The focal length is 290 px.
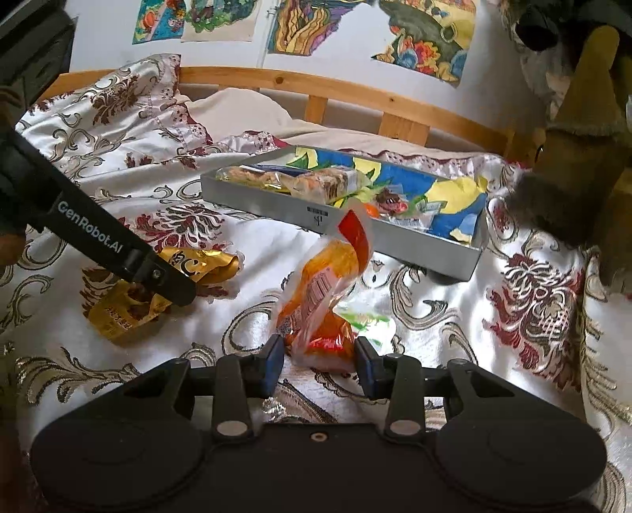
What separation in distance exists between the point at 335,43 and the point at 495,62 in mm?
435

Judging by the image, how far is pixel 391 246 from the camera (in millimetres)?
280

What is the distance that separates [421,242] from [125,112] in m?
0.666

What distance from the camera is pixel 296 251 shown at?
0.278 metres

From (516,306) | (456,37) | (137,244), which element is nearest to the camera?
(137,244)

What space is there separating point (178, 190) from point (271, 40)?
0.585m

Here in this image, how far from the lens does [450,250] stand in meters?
0.252

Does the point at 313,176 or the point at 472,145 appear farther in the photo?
the point at 472,145

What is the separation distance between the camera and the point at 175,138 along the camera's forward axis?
0.501m

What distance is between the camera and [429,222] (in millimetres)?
288

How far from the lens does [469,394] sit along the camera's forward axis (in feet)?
0.217

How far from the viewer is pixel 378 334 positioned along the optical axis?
0.687 ft

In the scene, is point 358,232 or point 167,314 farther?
point 167,314

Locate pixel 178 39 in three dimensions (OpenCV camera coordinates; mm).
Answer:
(-451, -746, 640)

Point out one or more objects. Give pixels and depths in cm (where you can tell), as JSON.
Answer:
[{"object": "brown plush toy", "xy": [572, 157]}, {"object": "green-and-white packet", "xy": [367, 320], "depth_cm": 22.1}, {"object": "orange snack packet", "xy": [320, 292], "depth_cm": 13.3}, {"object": "wooden bed rail", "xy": [316, 85], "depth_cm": 62.6}]

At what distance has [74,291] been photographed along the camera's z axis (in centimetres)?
18.1

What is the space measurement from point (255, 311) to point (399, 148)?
1.674 feet

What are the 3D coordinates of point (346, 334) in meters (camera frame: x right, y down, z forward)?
(0.012, 0.029, 0.136)
